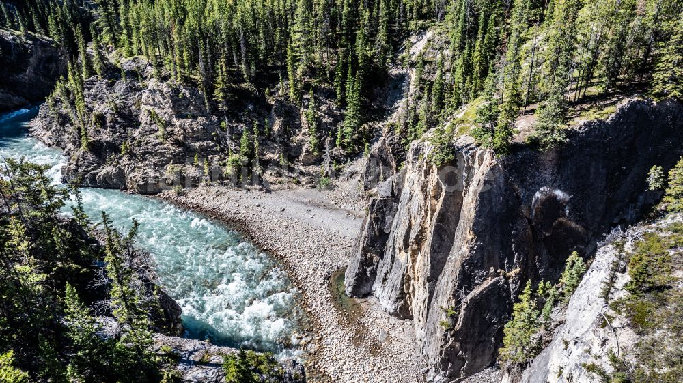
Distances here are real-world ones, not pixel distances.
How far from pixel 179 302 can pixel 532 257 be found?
131 feet

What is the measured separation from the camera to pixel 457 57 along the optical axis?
69.0 m

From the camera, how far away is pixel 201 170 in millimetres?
70750

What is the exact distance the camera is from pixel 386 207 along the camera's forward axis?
4219 cm

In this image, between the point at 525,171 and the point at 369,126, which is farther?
the point at 369,126

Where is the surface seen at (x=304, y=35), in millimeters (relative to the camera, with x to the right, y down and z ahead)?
(-8550, -36438, 79812)

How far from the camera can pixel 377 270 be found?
43031 mm

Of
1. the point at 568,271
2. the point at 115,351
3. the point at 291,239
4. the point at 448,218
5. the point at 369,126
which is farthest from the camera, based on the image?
the point at 369,126

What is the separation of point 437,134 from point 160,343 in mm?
30106

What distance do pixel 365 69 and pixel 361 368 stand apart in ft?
208

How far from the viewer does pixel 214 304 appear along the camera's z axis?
1695 inches

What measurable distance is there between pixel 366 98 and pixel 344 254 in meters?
41.3

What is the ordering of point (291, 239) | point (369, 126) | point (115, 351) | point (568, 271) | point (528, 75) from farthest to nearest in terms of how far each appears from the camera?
1. point (369, 126)
2. point (291, 239)
3. point (528, 75)
4. point (568, 271)
5. point (115, 351)

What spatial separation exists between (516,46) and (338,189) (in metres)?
37.5

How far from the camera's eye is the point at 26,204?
32.2m

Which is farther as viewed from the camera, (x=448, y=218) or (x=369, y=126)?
(x=369, y=126)

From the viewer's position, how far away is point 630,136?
2989cm

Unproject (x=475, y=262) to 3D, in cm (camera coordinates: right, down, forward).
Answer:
(1175, 622, 2986)

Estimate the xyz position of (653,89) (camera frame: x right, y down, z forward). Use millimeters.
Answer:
(28379, -9263, 31047)

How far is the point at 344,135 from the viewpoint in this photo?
72938 mm

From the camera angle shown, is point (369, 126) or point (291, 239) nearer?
point (291, 239)

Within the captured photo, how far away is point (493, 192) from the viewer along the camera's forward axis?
28.6 m

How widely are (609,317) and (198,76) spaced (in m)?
82.2
